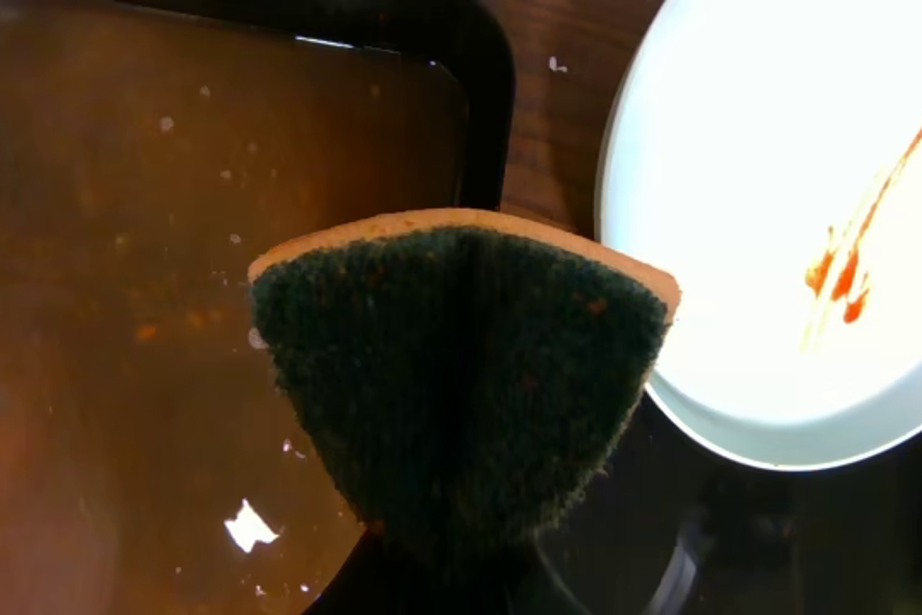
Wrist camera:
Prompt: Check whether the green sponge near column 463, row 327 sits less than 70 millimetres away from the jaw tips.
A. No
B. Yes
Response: B

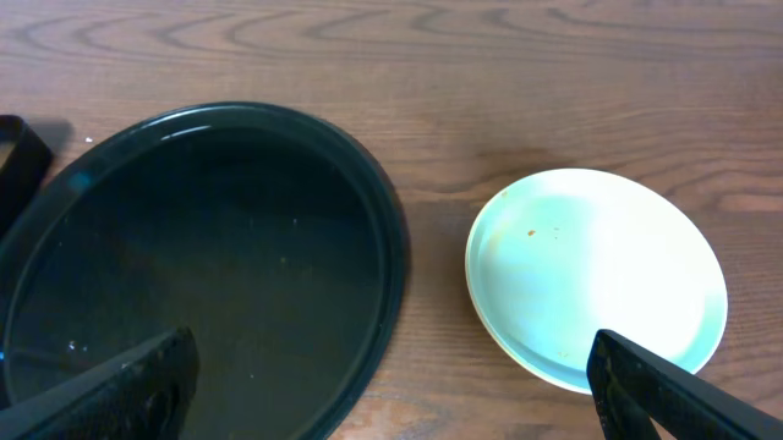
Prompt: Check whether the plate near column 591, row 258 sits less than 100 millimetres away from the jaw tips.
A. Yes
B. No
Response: B

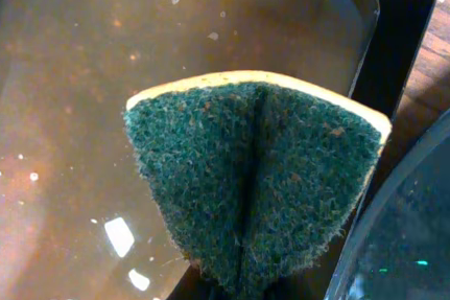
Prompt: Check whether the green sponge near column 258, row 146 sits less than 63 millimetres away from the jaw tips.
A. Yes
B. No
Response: A

